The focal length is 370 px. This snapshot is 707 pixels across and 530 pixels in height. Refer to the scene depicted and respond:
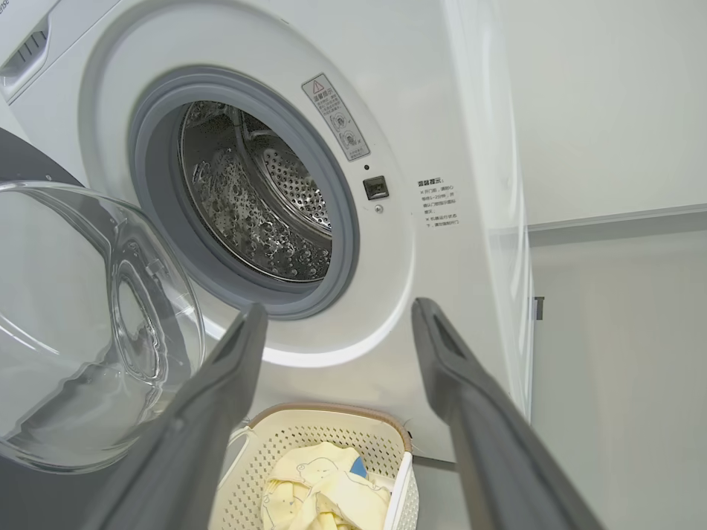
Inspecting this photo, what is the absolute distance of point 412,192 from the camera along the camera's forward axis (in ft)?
1.07

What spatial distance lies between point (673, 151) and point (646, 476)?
63.0 centimetres

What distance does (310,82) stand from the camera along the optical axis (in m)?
0.32

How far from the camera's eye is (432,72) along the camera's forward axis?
268mm

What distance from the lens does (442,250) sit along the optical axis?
0.34m

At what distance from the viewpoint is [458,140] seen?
287mm

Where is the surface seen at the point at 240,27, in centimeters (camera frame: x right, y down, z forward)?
(-9.7, -20.5, 31.0)

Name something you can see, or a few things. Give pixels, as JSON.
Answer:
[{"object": "steel drum", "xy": [261, 206]}]

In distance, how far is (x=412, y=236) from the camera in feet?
1.15

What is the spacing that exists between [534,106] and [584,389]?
0.56m

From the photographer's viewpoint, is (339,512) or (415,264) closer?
(415,264)

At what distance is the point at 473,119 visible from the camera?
0.29 metres

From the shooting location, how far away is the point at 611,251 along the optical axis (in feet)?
2.86

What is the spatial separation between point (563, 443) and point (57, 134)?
2.703 feet

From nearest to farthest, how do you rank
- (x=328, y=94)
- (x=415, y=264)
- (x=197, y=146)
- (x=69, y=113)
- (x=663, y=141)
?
(x=328, y=94), (x=415, y=264), (x=69, y=113), (x=197, y=146), (x=663, y=141)

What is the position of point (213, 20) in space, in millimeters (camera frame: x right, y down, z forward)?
(-123, -215, 315)

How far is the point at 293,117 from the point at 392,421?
1.317ft

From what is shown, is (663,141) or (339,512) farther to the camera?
(663,141)
